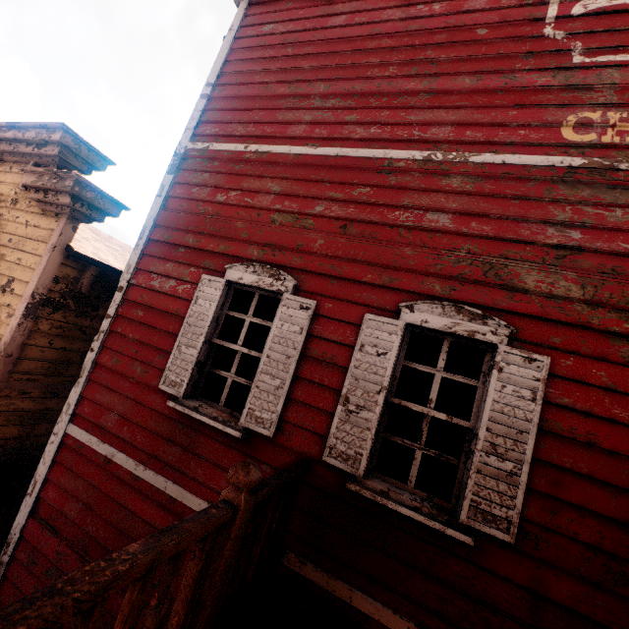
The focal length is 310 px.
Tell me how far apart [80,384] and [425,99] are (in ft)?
17.2

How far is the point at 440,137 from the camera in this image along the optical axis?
3.25m

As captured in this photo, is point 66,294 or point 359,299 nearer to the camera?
point 359,299

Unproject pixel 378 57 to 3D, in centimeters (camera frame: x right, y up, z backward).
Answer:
(77, 309, -378)

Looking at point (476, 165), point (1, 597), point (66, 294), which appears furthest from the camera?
point (66, 294)

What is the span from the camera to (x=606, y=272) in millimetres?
2504

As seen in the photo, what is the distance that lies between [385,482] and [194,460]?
191 centimetres

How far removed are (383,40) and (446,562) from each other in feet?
17.7

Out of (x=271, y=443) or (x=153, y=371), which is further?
(x=153, y=371)

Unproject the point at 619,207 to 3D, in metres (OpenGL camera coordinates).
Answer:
(2.51, 0.88, -2.59)

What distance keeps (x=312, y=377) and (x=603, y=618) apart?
2.52 metres

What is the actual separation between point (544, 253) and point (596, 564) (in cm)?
227

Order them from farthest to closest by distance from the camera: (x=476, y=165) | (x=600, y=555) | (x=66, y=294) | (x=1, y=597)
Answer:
(x=66, y=294) → (x=1, y=597) → (x=476, y=165) → (x=600, y=555)

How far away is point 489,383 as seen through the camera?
2.48 metres

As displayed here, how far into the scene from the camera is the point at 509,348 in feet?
8.23

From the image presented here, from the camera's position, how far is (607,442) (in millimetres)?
2230

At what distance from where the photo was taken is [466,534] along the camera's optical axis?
7.43 ft

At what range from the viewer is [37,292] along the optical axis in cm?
455

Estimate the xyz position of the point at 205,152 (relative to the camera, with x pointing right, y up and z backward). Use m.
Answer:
(-1.48, 2.21, -4.29)

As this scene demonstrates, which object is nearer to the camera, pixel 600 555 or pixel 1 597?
pixel 600 555

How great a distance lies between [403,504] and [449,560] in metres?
0.49

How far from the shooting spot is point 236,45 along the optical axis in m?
4.68

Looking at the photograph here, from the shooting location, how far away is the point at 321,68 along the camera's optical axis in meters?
4.04
